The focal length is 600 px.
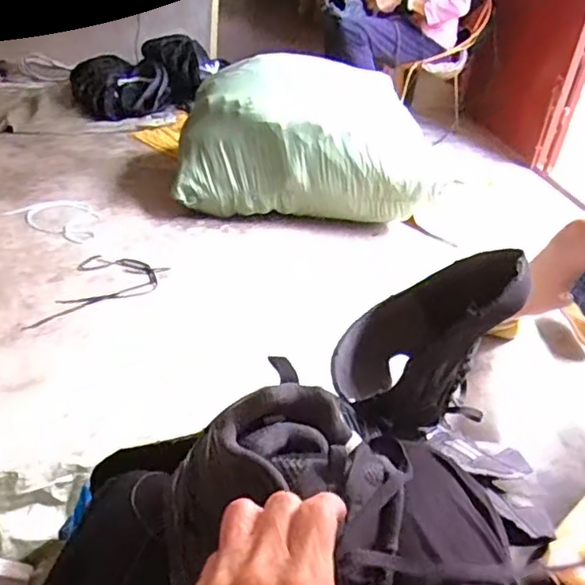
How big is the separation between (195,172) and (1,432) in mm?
902

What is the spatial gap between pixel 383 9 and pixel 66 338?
1.742 meters

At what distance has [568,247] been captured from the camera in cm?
103.8

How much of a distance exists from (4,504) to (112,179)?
4.191 feet

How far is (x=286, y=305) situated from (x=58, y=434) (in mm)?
556

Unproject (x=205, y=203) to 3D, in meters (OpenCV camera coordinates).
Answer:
(-0.252, -0.258, 1.745)

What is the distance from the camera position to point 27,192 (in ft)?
5.886

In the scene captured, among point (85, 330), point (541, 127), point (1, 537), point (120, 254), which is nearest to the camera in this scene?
point (1, 537)

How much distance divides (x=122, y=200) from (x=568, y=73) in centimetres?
164.2

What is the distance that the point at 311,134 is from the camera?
1617mm

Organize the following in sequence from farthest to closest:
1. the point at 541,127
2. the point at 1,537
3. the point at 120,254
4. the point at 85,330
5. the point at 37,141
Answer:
the point at 541,127 > the point at 37,141 > the point at 120,254 > the point at 85,330 > the point at 1,537

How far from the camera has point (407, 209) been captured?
1710mm

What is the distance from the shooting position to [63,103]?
8.062 feet

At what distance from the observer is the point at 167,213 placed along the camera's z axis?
179.3 cm

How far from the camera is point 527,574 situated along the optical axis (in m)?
0.671

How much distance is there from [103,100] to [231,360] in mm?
1635

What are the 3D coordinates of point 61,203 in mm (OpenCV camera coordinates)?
(-680, -262, 1766)

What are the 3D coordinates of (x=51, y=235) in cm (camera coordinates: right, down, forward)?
(-65.5, -15.4, 163.3)

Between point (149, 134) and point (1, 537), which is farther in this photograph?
point (149, 134)

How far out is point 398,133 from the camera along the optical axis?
5.518ft

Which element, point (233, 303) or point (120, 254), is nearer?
point (233, 303)

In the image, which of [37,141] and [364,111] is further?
[37,141]

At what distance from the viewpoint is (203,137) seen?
66.03 inches
